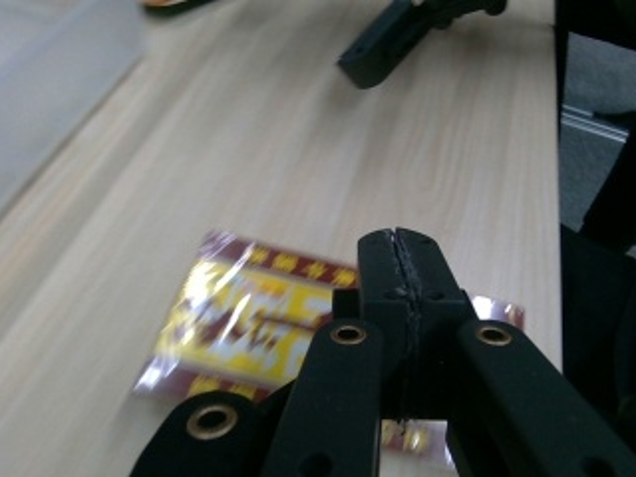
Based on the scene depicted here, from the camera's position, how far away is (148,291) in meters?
0.172

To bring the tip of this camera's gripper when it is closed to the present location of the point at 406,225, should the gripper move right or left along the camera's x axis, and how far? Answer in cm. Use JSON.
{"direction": "right", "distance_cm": 2.1}

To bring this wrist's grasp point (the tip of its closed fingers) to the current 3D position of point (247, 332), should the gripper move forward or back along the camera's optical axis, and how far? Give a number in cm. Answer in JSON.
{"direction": "forward", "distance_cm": 2.9}

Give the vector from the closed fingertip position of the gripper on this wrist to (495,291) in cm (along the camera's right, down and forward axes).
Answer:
(5.8, 1.5, 7.0)

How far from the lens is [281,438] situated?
5.2cm

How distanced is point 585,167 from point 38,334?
3.925 ft

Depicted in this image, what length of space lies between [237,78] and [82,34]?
0.076 metres

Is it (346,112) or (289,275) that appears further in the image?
(346,112)

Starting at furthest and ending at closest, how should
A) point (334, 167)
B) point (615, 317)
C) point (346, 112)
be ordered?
1. point (615, 317)
2. point (346, 112)
3. point (334, 167)

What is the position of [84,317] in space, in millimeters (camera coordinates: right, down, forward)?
(-85, 29, 165)

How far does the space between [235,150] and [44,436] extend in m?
0.134

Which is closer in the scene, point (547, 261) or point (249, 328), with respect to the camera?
point (249, 328)

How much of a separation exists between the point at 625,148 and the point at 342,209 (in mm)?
302

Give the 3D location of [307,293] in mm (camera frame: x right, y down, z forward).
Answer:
(-3, 19, 148)

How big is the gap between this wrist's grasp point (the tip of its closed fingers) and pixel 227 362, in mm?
62

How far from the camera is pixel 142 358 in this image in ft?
0.520

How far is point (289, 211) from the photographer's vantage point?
0.196 meters

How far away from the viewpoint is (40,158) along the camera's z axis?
18.9cm

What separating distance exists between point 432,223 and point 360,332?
13.8 centimetres

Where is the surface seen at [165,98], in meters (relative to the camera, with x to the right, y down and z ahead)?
(-0.077, -0.071, 0.226)

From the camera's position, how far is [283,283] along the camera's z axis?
15.0 centimetres

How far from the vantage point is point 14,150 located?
0.172m

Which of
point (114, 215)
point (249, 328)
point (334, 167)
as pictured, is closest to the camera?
point (249, 328)

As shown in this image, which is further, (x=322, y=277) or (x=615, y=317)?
(x=615, y=317)

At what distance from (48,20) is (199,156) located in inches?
5.10

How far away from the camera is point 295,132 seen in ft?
0.727

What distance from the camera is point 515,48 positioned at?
279mm
